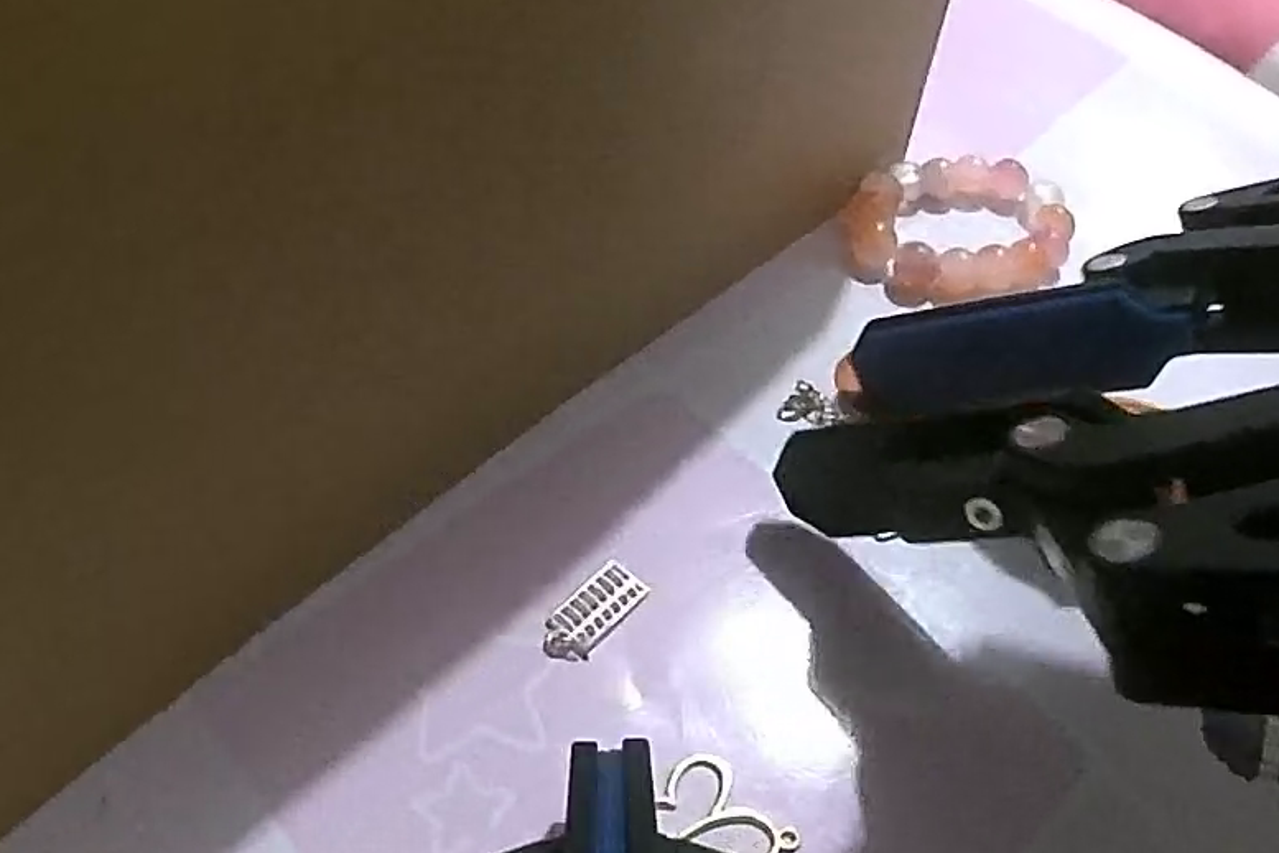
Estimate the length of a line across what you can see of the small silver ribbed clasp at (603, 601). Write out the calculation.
Physical span ≈ 1.9 cm
Edges: (549, 655), (633, 572)
Span in pixels = √((633 − 549)² + (655 − 572)²) = 118 px
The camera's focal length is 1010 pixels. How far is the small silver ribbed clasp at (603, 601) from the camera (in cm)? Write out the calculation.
Depth = focal length × physical span ÷ span in pixels = 1010 × 1.9 ÷ 118 = 16.3 cm
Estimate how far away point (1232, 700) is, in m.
0.082
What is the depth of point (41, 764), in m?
0.119
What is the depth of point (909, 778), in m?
0.138
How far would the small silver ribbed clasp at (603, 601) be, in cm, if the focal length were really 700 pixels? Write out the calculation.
Depth = focal length × physical span ÷ span in pixels = 700 × 1.9 ÷ 118 = 11.3 cm
